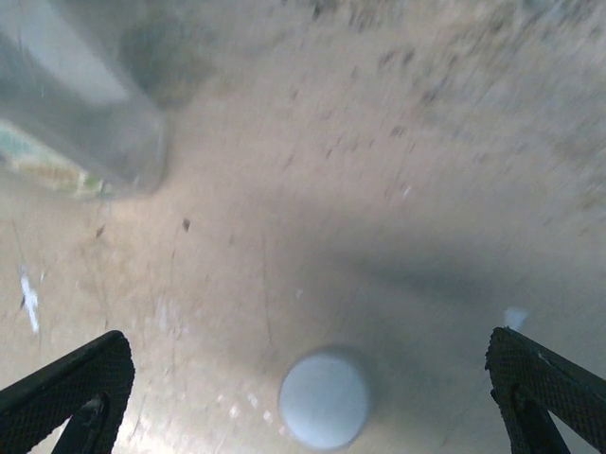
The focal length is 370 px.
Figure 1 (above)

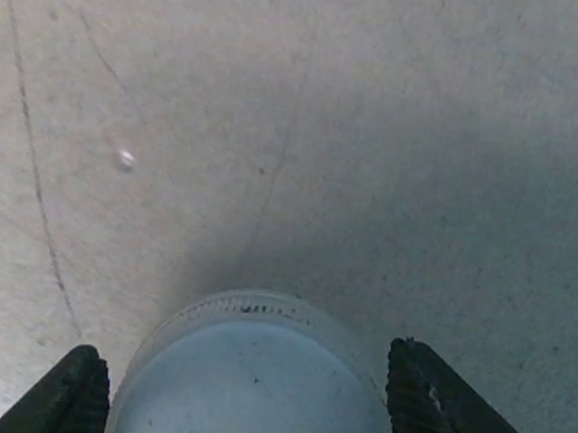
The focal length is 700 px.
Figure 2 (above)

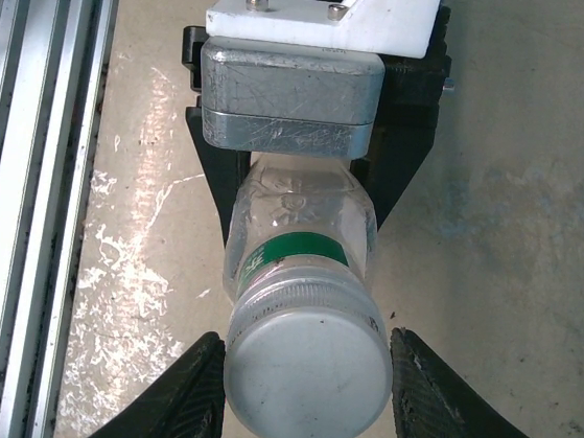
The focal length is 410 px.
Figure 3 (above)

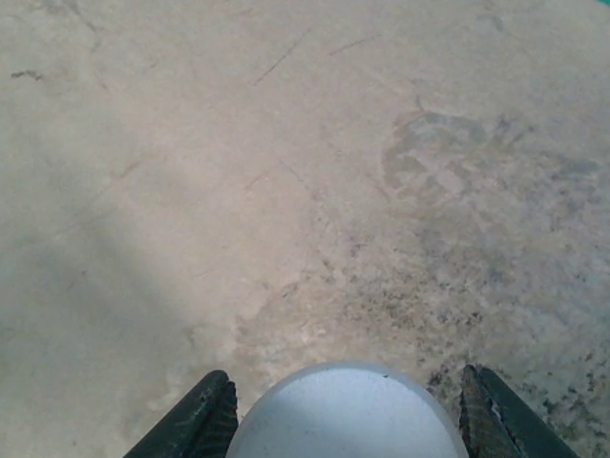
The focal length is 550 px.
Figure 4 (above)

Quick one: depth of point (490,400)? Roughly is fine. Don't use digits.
Eight centimetres.
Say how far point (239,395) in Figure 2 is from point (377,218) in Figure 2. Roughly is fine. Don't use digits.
Four centimetres.
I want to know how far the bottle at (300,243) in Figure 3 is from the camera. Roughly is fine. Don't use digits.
Twelve centimetres.
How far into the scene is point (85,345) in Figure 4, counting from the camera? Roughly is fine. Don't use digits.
Twenty-eight centimetres.
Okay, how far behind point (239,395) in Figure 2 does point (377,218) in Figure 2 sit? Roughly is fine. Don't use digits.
Two centimetres.
